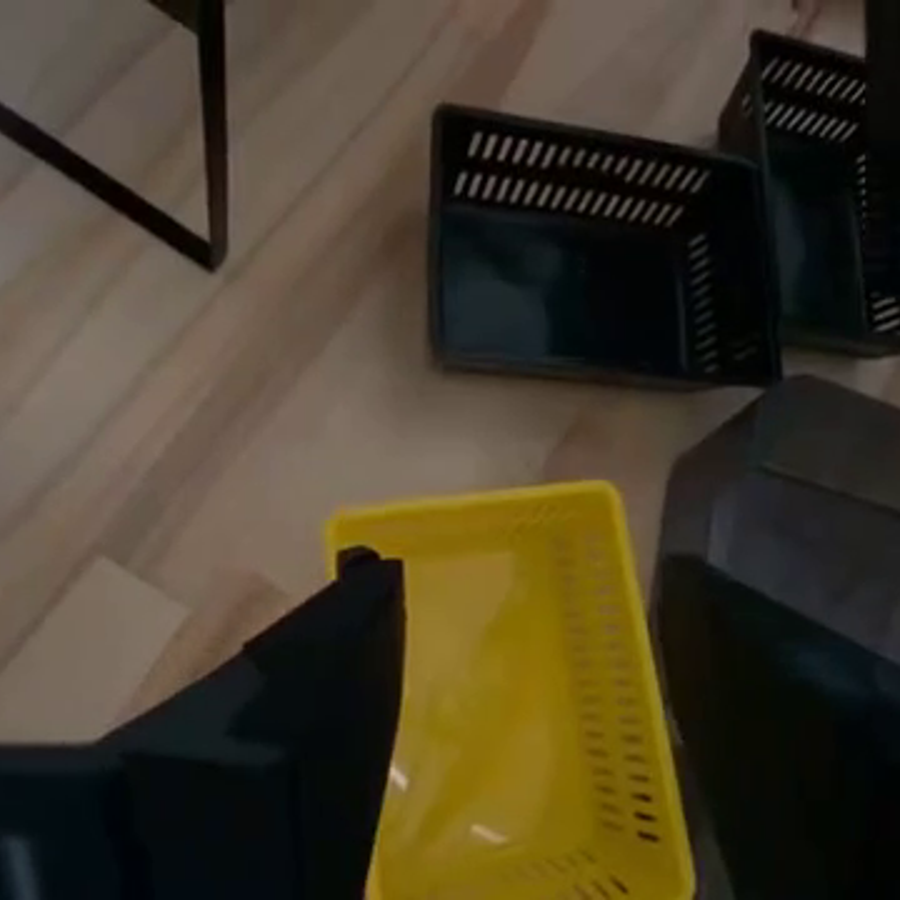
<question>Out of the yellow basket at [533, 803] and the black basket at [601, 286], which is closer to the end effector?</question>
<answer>The yellow basket</answer>
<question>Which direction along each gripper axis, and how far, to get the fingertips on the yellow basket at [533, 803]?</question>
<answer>0.015 m to the right; 0.189 m down; 0.165 m forward</answer>
